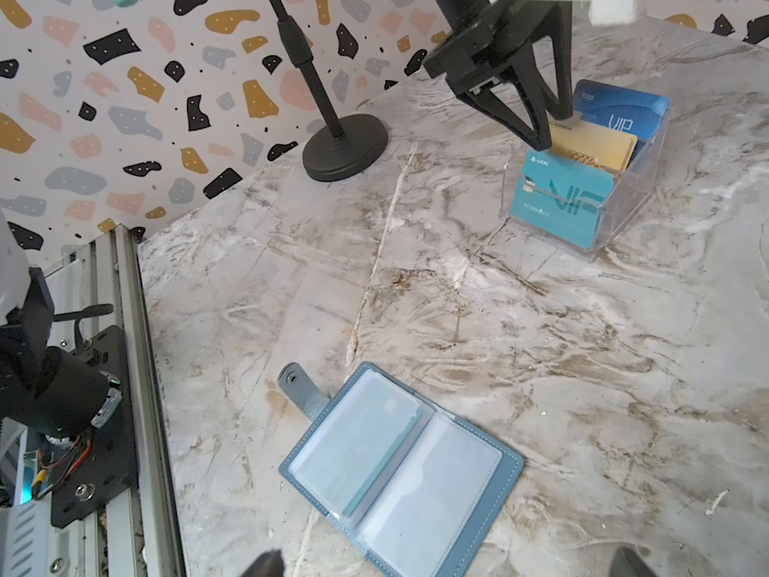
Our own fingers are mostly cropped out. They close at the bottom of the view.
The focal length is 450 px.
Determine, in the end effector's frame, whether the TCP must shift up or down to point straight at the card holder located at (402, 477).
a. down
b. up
a.
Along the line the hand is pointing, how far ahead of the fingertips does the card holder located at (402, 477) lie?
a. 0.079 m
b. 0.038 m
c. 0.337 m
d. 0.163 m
d.
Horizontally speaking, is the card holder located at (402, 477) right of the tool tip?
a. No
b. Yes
a.
